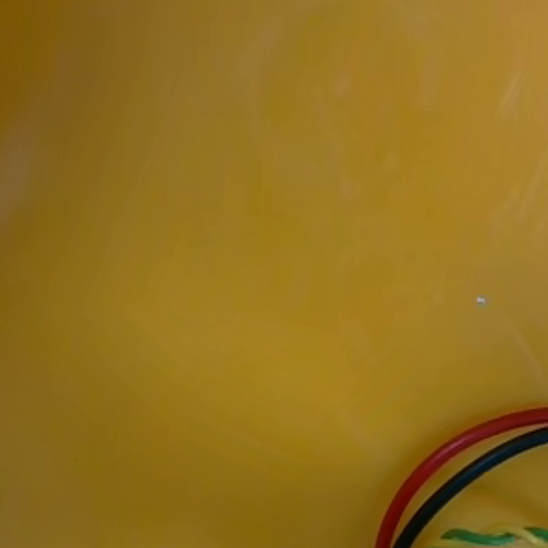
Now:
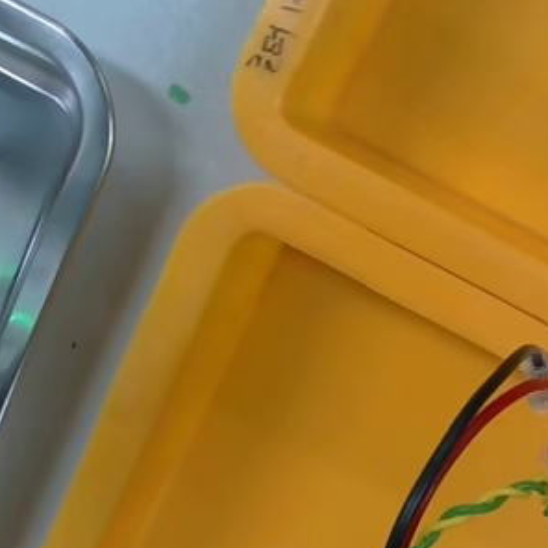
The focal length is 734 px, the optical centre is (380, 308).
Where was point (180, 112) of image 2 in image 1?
out of view
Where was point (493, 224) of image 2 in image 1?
out of view
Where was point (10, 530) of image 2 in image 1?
out of view
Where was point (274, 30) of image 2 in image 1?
out of view
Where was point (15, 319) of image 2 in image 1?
out of view
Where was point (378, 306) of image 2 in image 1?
out of view
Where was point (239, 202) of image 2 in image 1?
out of view
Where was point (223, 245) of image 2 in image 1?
out of view
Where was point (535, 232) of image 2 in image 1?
out of view
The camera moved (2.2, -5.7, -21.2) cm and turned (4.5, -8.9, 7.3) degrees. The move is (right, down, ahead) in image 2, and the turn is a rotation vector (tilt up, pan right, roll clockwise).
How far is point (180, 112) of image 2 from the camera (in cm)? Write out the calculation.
Match in image 1: out of view, so can't triangulate
Estimated depth ≈ 28.2 cm
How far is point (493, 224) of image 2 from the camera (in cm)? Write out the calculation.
Match in image 1: out of view, so can't triangulate
Estimated depth ≈ 24.7 cm
